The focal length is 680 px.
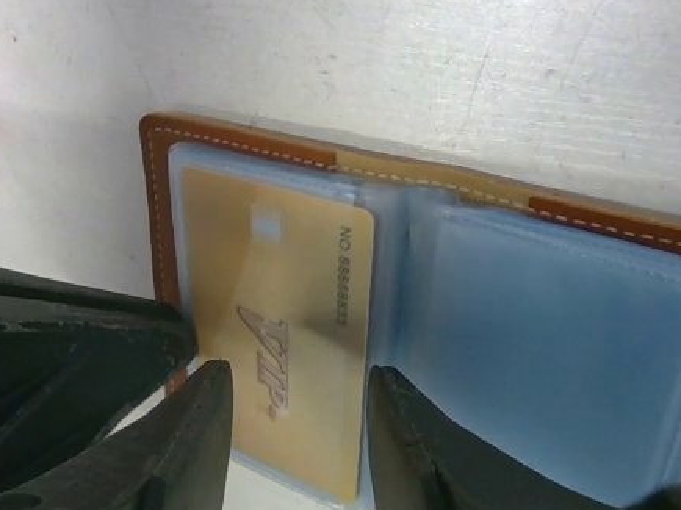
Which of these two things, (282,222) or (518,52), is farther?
(282,222)

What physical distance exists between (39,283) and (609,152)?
0.131m

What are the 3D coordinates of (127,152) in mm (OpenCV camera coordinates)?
(-60, -29, 192)

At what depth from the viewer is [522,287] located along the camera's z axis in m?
0.136

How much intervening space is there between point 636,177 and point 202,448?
0.307 feet

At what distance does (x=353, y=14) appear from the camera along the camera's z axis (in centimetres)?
14.7

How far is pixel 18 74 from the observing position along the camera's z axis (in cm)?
20.2

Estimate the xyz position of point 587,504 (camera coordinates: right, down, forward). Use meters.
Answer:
(0.026, 0.027, 0.072)

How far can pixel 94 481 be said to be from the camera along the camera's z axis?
7.8 cm

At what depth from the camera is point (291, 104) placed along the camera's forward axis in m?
0.161

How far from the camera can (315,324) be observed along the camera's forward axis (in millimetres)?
165

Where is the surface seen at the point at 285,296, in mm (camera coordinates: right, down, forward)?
(-14, 10, 167)

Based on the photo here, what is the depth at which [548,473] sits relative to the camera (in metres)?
0.143

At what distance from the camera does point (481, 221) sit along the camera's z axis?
13.8cm

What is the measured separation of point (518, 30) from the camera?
5.21 inches

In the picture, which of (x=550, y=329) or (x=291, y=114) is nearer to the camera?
(x=550, y=329)

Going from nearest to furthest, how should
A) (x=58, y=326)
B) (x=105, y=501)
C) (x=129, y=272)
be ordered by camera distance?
(x=105, y=501), (x=58, y=326), (x=129, y=272)

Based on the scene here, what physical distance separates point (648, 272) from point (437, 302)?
1.73 inches

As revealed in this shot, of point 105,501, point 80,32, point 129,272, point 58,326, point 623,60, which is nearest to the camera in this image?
point 105,501

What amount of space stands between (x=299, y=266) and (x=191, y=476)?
77 millimetres

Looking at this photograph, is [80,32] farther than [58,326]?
Yes

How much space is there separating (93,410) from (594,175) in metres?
0.127

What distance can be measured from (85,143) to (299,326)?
88 millimetres
